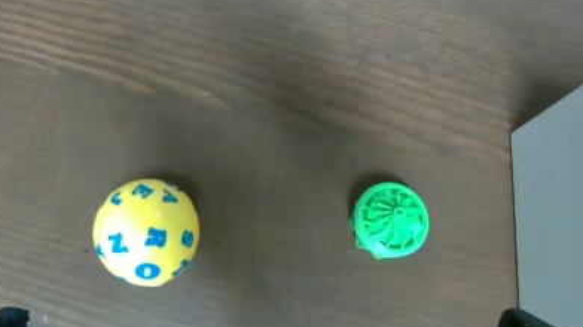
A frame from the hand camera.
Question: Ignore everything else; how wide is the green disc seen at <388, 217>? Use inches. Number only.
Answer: 2.0

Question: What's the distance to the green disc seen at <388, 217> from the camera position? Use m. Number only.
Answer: 0.326

